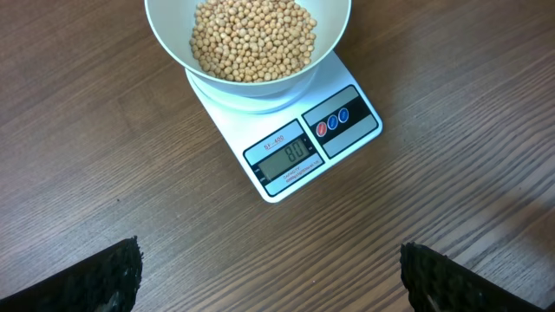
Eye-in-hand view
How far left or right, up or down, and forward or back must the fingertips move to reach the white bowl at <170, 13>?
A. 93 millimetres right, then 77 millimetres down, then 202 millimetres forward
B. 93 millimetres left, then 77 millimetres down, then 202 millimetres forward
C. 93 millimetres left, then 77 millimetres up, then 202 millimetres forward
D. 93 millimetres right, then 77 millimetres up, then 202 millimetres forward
C

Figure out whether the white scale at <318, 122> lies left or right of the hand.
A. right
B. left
A

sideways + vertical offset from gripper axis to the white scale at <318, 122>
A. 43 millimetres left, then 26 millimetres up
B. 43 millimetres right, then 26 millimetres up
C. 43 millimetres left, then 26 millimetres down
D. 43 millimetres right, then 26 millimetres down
D

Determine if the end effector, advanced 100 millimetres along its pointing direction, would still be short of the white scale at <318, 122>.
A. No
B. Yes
B

